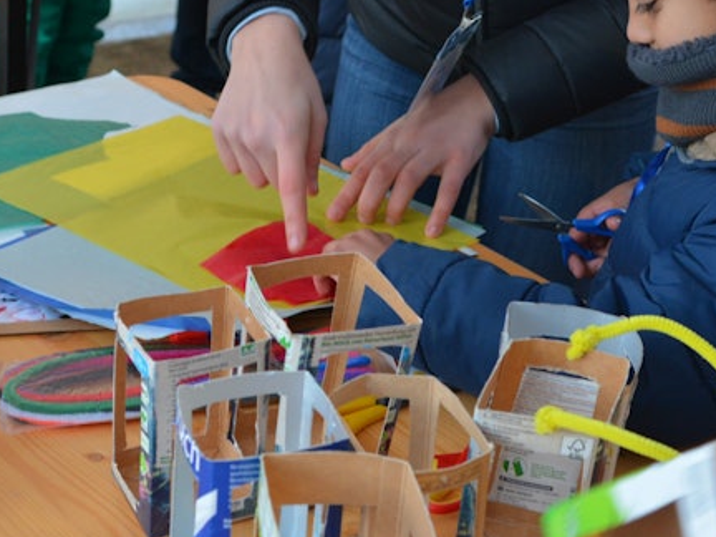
Estimate the camera's range to the cardboard box seen at (163, 387). Give it in metres. Round it. Number only. 1.13
Can the hand, opened 0.2m, get around the cardboard box seen at (163, 387)? Answer yes or no. yes
